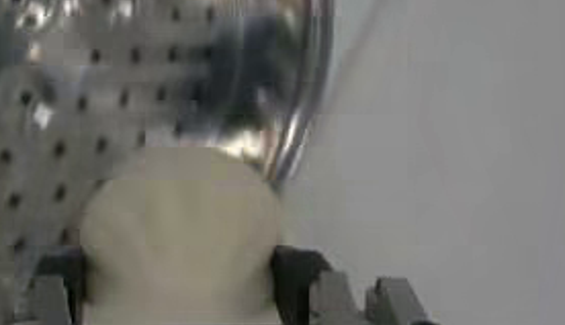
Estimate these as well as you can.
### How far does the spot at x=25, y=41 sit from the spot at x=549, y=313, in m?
0.659m

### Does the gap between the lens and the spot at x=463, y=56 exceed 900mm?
no

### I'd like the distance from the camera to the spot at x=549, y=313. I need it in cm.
79.4cm

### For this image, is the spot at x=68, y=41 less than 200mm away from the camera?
no

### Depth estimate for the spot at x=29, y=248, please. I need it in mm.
333mm

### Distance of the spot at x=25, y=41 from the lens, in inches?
12.7in

